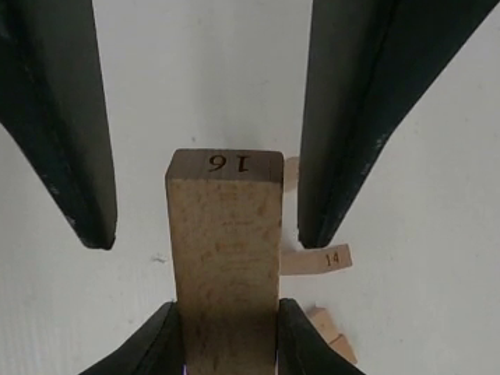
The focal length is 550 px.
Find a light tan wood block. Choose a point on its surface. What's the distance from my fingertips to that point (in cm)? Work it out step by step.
Where the fingertips would meet: pixel (231, 313), depth ≈ 14.9 cm
Light tan wood block: pixel (225, 192), depth ≈ 11.8 cm
Ahead = object depth − fingertip depth = 11.8 − 14.9 = -3.1 cm
Right of the fingertips ≈ 0.0 cm
Down from the fingertips ≈ -3.0 cm
Total distance = √(ahead² + right² + down²) = √((-3.1)² + 0.0² + (-3.0)²) = 4.3 cm
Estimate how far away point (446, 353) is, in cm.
45.3
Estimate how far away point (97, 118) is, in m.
0.105
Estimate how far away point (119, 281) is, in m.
0.365
